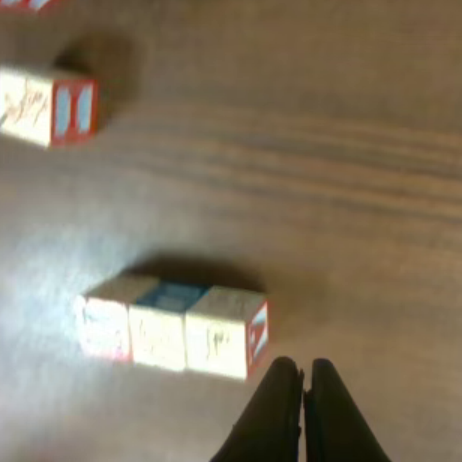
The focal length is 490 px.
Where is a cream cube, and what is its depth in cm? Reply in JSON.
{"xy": [225, 323], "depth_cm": 21.8}
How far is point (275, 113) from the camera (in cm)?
21.9
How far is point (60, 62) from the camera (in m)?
0.25
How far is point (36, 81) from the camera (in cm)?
21.8
